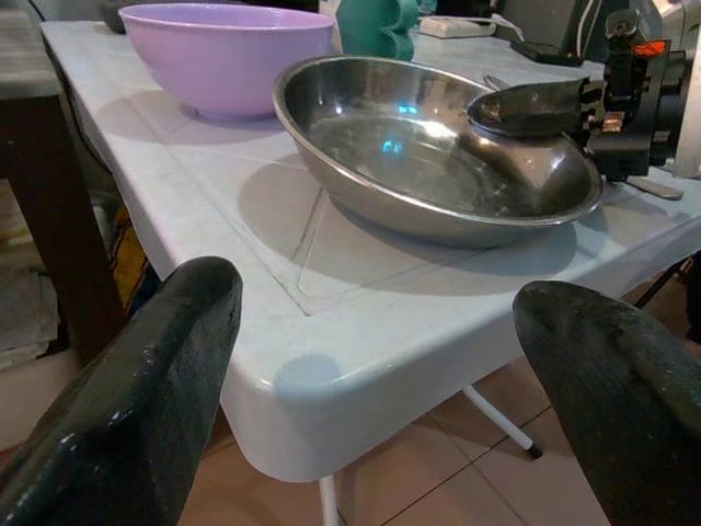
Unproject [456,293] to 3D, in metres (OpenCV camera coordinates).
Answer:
(0.040, 0.012, 0.175)

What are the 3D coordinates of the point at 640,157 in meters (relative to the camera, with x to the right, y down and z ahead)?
(0.141, -0.052, 0.217)

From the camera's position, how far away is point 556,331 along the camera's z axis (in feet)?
0.28

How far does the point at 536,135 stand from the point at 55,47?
0.52m

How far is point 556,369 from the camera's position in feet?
0.28

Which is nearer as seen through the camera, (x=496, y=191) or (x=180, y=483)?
(x=180, y=483)

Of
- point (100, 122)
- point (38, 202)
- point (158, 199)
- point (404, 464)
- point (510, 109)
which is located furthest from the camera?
point (404, 464)

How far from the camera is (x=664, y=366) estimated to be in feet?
0.21

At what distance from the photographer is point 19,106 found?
0.38 m

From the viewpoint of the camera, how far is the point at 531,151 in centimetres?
25.4

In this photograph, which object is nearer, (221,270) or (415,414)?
(221,270)

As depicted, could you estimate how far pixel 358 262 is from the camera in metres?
0.18

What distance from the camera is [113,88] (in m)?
0.36

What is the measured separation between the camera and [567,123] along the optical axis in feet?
0.78

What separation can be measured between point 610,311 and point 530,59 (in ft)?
2.44

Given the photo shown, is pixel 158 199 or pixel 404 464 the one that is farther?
pixel 404 464

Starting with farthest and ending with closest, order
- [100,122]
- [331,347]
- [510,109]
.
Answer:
[100,122] > [510,109] > [331,347]

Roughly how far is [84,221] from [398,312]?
44.7cm

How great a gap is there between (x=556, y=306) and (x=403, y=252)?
4.23 inches

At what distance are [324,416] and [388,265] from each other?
0.233 ft

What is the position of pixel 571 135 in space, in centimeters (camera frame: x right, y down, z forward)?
(11.9, -7.0, 24.3)

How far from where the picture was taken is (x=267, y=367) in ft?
0.44

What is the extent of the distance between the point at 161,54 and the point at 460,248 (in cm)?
21.5
